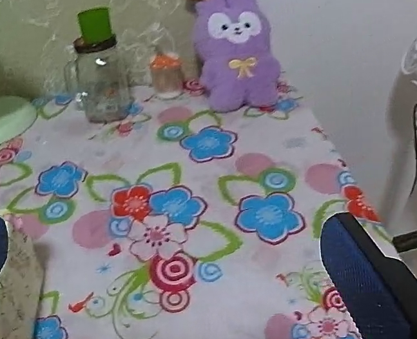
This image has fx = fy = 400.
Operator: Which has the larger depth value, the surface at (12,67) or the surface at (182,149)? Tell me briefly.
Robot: The surface at (12,67) is the more distant one.
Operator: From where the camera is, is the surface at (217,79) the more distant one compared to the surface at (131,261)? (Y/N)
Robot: Y
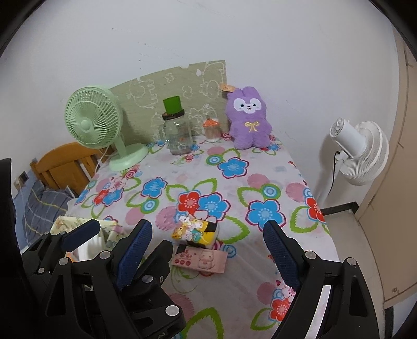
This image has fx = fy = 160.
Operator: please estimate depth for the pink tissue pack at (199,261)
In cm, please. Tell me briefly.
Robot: 23.4 centimeters from the camera.
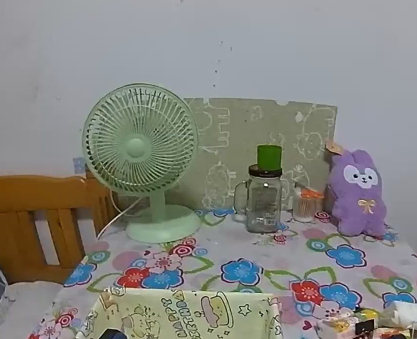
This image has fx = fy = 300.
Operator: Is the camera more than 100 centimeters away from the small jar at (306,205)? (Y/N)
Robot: N
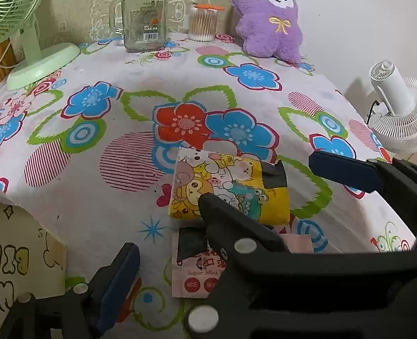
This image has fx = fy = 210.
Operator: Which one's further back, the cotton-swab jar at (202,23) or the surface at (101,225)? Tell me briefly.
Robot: It would be the cotton-swab jar at (202,23).
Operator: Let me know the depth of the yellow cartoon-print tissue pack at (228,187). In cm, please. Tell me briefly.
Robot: Maybe 12.4 centimeters.
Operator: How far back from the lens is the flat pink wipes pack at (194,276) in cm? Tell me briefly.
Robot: The flat pink wipes pack at (194,276) sits about 10.7 centimeters away.
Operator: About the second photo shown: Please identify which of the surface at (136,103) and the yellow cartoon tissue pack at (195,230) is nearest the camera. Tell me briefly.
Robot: The yellow cartoon tissue pack at (195,230) is the nearer one.
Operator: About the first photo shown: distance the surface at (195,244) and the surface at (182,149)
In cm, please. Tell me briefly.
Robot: 18.7 centimeters or so.
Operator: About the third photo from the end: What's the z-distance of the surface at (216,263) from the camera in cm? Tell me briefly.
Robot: I'd estimate 22.9 centimeters.
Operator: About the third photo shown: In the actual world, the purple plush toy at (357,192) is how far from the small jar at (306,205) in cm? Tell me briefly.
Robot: 12.5 centimeters
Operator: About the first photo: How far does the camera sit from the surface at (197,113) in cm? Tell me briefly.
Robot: It's roughly 65.7 centimeters from the lens.
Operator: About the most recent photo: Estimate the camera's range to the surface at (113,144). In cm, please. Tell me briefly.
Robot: It's about 17.1 centimeters away.
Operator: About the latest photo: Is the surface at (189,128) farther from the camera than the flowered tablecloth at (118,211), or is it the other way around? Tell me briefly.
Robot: Probably the surface at (189,128).
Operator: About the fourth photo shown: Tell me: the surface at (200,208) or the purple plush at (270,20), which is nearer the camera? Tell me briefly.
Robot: The surface at (200,208), I think.
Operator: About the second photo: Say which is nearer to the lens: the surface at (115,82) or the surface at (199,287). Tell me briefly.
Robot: The surface at (199,287) is closer.
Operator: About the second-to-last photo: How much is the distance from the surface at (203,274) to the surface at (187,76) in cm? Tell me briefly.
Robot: The distance is about 46.1 centimeters.
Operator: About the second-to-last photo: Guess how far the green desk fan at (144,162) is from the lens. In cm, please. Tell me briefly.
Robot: Looks like 53.2 centimeters.
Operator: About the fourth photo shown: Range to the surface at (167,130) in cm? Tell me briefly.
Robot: The camera is 18.7 centimeters from the surface at (167,130).
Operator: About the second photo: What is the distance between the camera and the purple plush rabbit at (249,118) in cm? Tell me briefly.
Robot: It's roughly 45.1 centimeters from the lens.
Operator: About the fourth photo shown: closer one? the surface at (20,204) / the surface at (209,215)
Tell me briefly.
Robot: Looks like the surface at (209,215).
